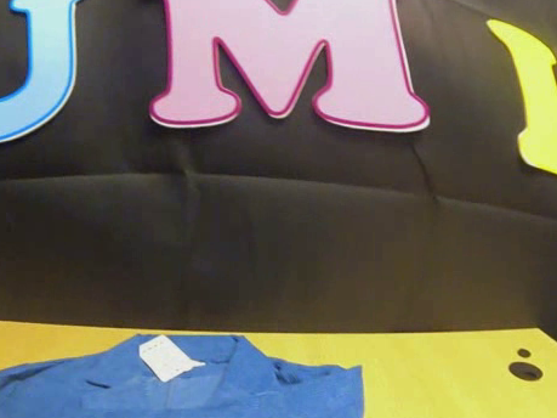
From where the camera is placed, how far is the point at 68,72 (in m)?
0.462

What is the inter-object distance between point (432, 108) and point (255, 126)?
0.807 feet

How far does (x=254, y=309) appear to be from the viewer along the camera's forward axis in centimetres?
54.0

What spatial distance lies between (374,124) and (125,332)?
1.600 ft

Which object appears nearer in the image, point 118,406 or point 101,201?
point 118,406

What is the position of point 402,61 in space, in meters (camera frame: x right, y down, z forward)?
(0.181, -0.234, 0.485)

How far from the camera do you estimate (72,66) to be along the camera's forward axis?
18.22 inches

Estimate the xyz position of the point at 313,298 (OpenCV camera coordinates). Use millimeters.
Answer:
(53, 140, 541)

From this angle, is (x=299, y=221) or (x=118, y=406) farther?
(x=299, y=221)

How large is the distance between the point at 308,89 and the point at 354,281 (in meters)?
0.297

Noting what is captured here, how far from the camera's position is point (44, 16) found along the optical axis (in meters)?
0.448

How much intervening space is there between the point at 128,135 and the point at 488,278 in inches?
22.55

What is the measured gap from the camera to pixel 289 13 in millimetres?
479

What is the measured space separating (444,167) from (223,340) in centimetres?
41.3

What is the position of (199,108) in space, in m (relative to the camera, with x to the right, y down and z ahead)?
(-0.092, -0.149, 0.485)

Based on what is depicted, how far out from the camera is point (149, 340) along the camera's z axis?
486mm

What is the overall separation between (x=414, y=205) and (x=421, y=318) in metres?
0.195

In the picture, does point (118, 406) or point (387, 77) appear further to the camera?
point (387, 77)

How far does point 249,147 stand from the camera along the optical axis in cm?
49.7

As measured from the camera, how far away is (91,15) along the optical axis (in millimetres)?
461

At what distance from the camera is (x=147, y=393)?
0.361 m
